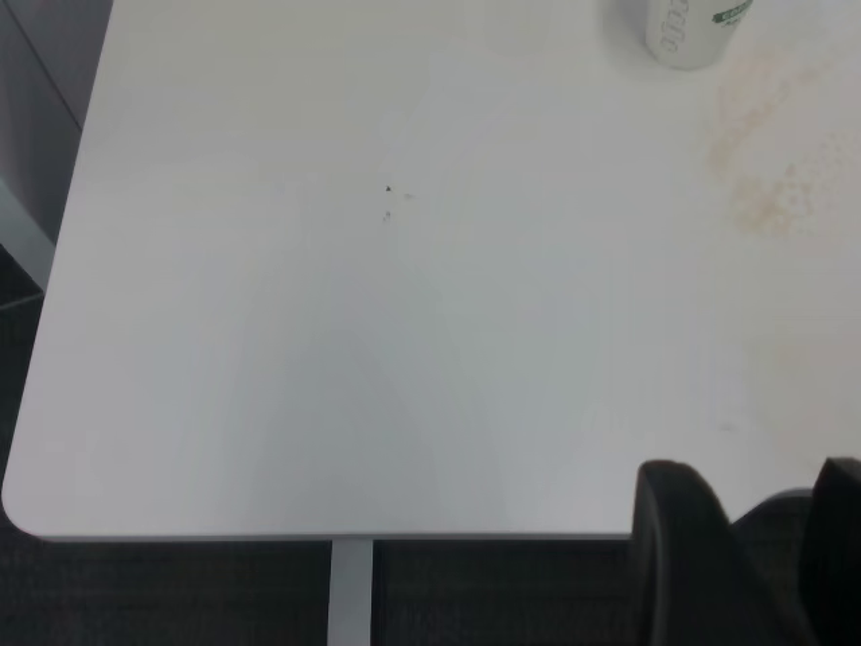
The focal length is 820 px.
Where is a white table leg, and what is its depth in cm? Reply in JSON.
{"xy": [351, 579], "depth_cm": 136.2}
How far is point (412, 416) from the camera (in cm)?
49.6
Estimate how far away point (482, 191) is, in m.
0.568
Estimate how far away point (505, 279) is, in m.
0.537
